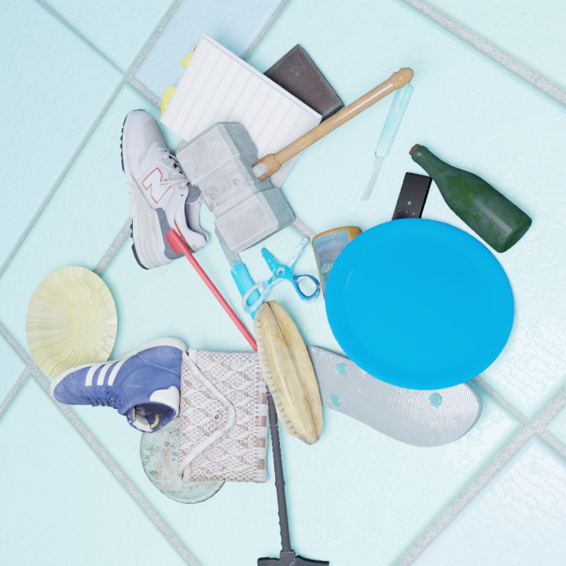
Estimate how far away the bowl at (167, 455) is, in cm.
105.1
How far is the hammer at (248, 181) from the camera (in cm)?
93.9
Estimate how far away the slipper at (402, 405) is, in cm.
92.2
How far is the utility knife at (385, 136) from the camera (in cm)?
95.5
